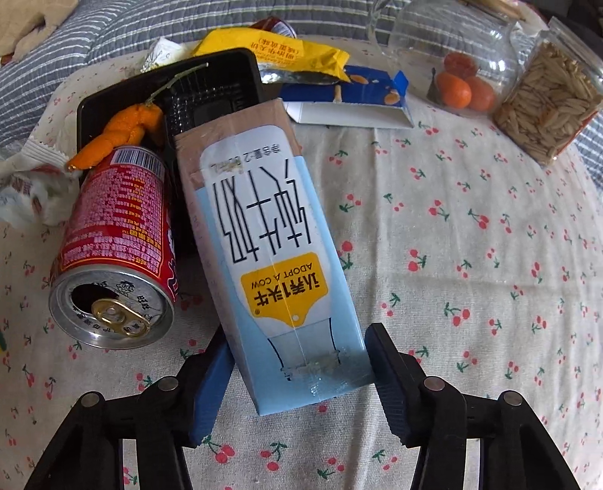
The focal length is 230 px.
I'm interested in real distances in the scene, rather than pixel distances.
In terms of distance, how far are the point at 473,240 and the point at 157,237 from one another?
0.594 feet

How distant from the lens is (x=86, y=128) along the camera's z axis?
0.378 feet

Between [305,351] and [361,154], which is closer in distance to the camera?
[305,351]

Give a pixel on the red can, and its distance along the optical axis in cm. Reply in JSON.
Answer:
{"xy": [117, 234], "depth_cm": 7.3}

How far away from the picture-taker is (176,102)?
0.143 meters

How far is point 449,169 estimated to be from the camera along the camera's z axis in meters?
0.183

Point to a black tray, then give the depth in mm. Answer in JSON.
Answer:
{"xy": [211, 94], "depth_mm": 147}

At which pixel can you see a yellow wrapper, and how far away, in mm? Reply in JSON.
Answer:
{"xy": [271, 53], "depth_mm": 173}

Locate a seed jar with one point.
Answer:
(547,106)

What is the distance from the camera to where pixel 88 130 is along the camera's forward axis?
116mm

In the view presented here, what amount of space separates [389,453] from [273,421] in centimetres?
6.3

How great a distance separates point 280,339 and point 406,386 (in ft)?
0.145

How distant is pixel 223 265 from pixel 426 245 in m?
0.122

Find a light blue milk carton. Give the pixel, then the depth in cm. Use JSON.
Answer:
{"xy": [264, 226], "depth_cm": 9.0}

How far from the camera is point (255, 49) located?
0.554 ft

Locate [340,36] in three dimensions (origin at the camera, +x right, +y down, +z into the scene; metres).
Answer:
(0.045, -0.254, 0.251)

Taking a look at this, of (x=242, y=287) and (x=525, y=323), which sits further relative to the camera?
(x=525, y=323)

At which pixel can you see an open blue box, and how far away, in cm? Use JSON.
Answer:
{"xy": [351, 98], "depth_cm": 17.4}

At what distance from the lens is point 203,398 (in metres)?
0.071

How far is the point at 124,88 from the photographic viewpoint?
0.117 m

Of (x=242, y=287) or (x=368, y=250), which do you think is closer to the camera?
(x=242, y=287)

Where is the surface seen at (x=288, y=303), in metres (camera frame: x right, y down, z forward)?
(-0.004, 0.016, 0.090)

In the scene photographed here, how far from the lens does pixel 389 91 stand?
17.8 centimetres
